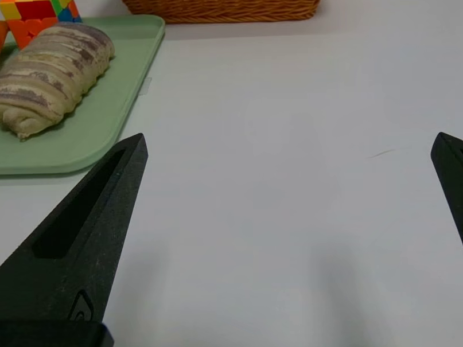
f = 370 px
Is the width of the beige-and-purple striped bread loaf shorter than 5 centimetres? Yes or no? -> no
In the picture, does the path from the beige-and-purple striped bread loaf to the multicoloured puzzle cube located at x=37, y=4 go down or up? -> up
